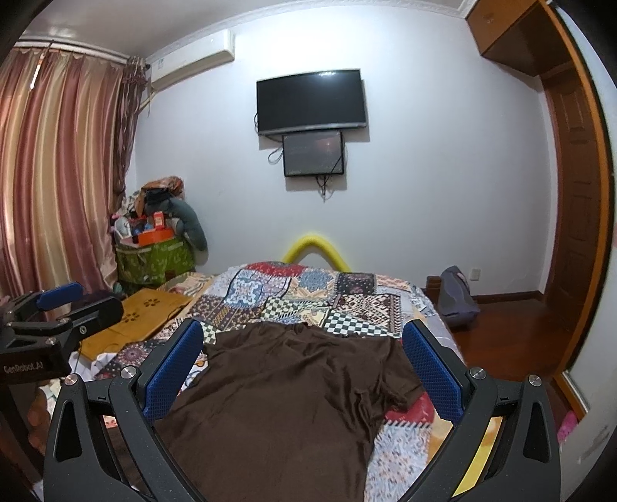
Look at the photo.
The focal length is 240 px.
Input: Can you tell me whether pixel (339, 107) or pixel (238, 224) is closer to the camera?
Output: Pixel (339, 107).
Input: What's the distance from my viewpoint to the bag @ (459, 297)? I need it in m.
Output: 1.26m.
Input: Please report the distance between the lens and pixel (194, 266). I need it in m.
Output: 1.91m.
Input: Depth to pixel (445, 295), please. I need it in m.
Output: 1.33m.
